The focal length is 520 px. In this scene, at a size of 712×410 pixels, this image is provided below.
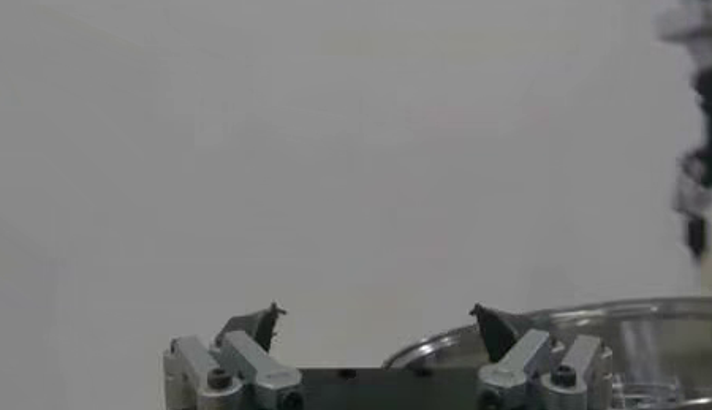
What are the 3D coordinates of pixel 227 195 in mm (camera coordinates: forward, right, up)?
(660, -164, 12)

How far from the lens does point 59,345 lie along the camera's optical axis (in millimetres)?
618

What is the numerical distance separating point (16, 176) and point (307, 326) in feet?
1.310

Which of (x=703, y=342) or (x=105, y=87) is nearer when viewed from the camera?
(x=703, y=342)

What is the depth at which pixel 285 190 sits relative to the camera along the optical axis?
26.47 inches

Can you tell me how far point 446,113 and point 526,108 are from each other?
0.379 feet

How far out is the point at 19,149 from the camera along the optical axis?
2.027 feet

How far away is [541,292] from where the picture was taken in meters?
0.711

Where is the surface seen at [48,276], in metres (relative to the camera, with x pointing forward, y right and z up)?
(0.619, -0.371, -0.085)

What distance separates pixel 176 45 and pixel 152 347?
0.379m

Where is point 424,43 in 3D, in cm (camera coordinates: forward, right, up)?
(71.1, 9.4, 22.1)

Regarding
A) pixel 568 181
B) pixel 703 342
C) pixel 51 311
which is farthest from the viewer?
pixel 568 181

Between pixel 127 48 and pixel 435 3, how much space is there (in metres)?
0.413

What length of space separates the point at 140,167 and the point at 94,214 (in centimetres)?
7.9

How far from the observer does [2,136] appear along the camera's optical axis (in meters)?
0.614

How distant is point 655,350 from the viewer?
1.446 ft

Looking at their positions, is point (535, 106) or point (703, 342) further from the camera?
point (535, 106)

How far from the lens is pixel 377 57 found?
700mm

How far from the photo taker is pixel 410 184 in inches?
27.51

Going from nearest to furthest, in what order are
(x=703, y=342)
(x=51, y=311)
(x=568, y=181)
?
(x=703, y=342) → (x=51, y=311) → (x=568, y=181)

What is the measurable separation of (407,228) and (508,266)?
149 mm

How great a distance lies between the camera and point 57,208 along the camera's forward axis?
24.54 inches

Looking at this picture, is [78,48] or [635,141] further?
[635,141]
